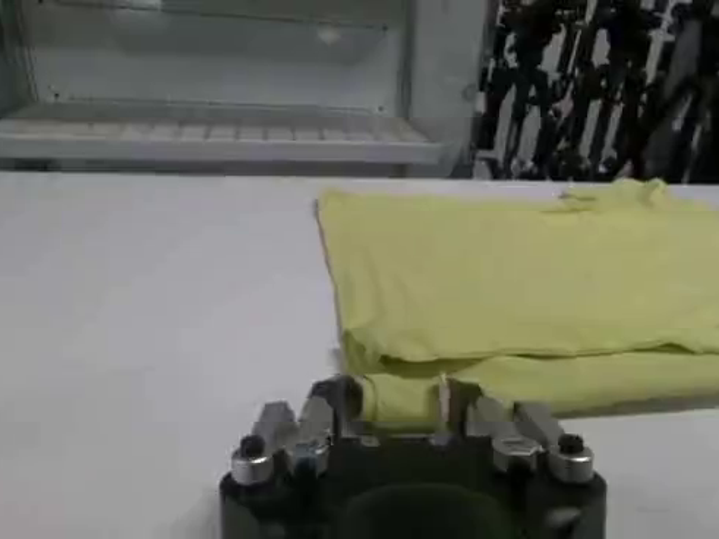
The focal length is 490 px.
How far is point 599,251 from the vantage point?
16.30 inches

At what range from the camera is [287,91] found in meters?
1.243

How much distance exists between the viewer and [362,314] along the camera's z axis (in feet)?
0.961

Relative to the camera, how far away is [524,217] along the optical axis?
1.560ft

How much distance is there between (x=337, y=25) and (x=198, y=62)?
35.1cm

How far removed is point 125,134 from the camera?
0.930 metres

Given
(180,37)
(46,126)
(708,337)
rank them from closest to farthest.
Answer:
(708,337)
(46,126)
(180,37)

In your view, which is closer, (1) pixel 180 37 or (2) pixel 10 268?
(2) pixel 10 268

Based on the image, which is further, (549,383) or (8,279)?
(8,279)

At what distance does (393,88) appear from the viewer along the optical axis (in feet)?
4.216

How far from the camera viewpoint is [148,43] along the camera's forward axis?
1.143 meters

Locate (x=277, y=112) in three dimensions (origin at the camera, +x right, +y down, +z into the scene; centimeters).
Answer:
(-20.1, -38.6, 119.3)

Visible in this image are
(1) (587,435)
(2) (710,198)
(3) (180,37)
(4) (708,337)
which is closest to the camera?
(1) (587,435)

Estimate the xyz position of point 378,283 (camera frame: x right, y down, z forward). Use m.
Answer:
(0.013, 0.010, 0.332)

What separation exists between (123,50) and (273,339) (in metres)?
1.149

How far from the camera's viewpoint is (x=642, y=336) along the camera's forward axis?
0.287 meters

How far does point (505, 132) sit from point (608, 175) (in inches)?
16.52

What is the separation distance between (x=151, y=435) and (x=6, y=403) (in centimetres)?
6.9

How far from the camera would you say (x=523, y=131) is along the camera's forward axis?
1.112m

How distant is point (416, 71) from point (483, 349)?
104.3cm

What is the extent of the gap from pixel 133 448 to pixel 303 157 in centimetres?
81.7

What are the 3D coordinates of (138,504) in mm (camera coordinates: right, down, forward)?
(-78, 83, 170)

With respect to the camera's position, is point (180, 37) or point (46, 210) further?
point (180, 37)
